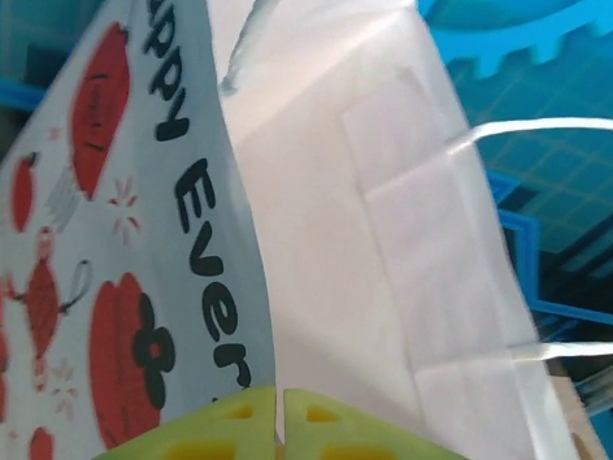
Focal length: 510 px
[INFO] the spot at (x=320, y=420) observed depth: 7.9 centimetres.
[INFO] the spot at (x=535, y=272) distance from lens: 52.8 centimetres.
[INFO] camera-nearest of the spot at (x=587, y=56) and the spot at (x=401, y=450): The spot at (x=401, y=450).
